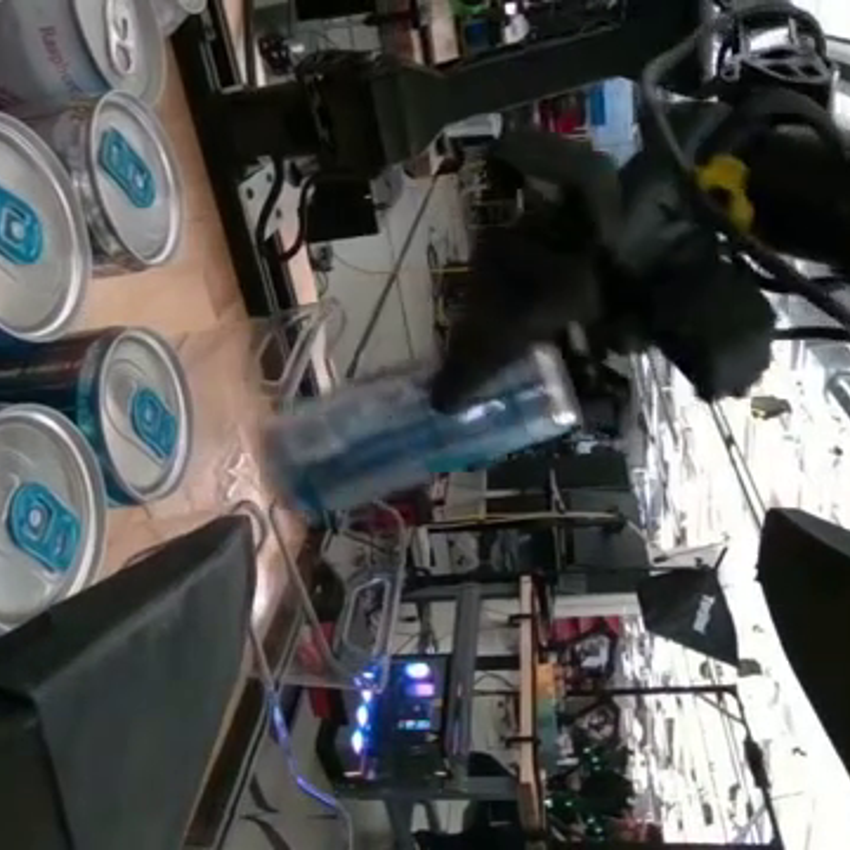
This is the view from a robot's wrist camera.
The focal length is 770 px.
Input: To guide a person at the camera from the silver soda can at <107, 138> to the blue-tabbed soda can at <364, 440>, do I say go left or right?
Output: Right.
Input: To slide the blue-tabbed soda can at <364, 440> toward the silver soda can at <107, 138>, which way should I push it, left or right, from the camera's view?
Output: Left.
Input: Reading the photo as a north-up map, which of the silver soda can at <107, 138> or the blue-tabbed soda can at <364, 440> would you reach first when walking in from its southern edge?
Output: The blue-tabbed soda can.
